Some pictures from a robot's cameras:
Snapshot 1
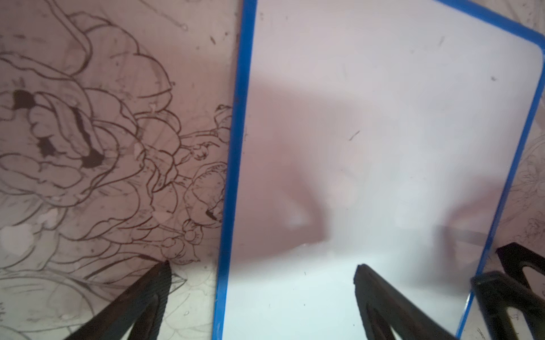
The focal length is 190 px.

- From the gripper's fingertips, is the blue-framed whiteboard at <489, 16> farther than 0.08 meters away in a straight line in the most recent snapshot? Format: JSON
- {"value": true}
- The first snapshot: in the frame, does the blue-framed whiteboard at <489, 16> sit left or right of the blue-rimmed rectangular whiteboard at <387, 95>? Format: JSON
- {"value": "right"}
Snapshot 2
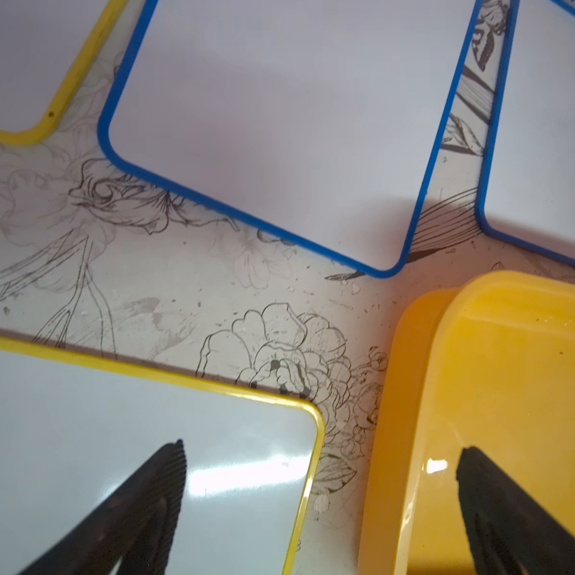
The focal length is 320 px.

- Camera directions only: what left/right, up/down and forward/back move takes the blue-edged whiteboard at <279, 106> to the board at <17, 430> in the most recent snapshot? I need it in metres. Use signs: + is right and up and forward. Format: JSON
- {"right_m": -0.136, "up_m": -0.185, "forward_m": -0.041}
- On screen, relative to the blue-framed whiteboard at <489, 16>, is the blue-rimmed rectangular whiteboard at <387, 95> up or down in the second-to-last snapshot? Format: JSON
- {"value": "down"}
